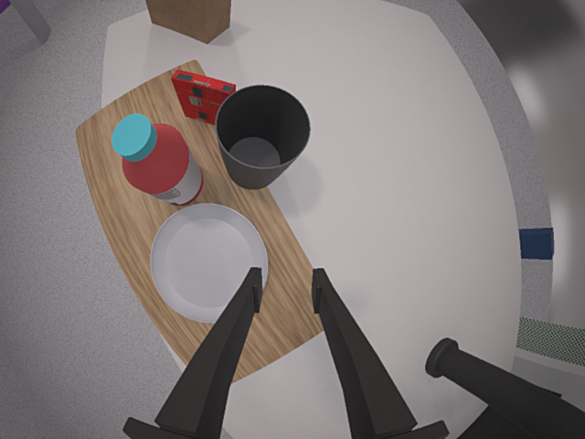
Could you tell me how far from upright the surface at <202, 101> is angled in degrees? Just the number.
0
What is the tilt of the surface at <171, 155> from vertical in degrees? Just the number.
29
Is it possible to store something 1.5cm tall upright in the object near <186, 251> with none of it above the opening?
no
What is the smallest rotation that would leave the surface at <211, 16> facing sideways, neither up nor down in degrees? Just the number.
0
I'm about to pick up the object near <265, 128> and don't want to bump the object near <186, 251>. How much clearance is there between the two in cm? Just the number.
3.0
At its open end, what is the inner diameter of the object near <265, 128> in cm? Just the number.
7.7
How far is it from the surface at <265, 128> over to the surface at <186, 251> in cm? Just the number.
17.4
